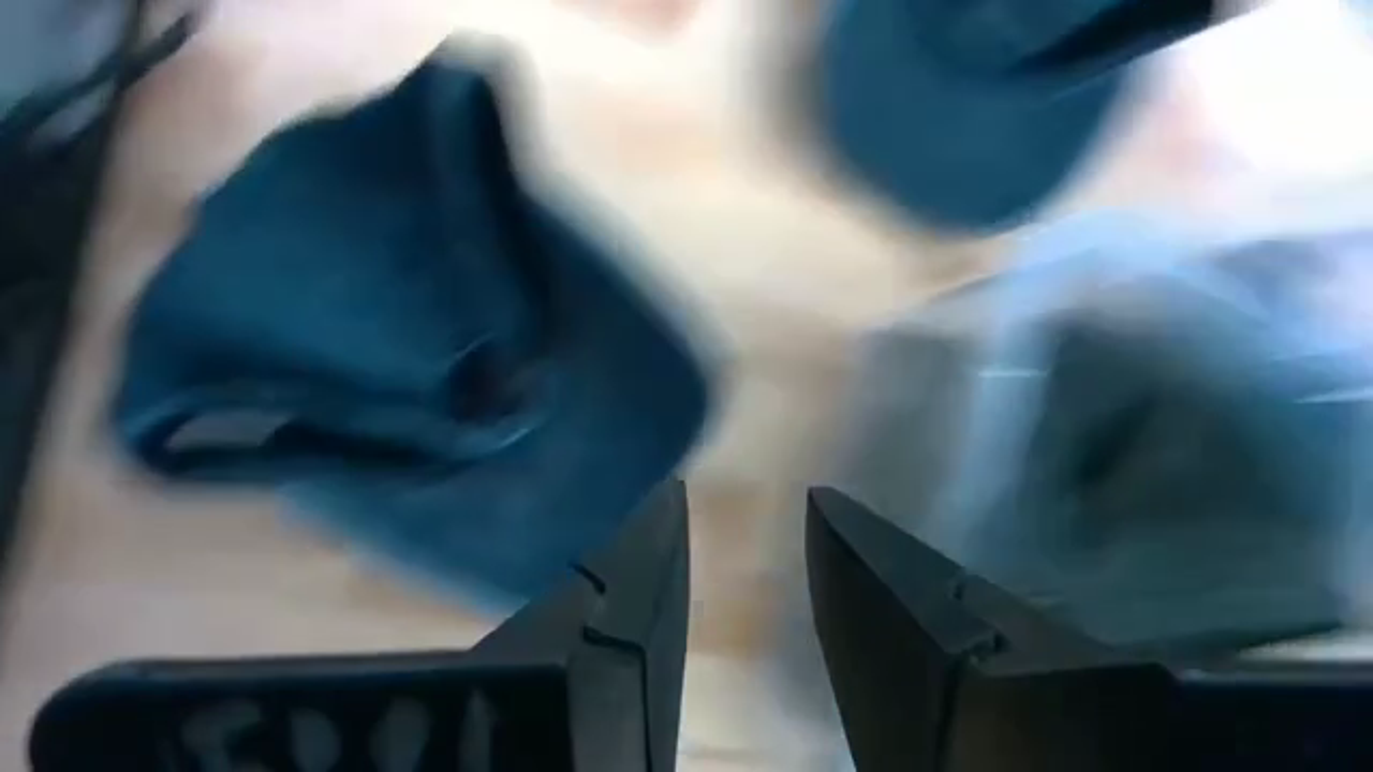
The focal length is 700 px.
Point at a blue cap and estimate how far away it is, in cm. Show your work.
Location: (397, 367)
Endpoints: (242, 486), (576, 234)
Size in the image = √((576 − 242)² + (486 − 234)²) = 418 px
True size ≈ 16.2 cm
Distance = focal length × true size ÷ size in the image = 700 × 16.2 ÷ 418 = 27.1 cm
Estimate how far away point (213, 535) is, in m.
0.27
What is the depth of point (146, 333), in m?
0.25
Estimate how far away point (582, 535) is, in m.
0.30
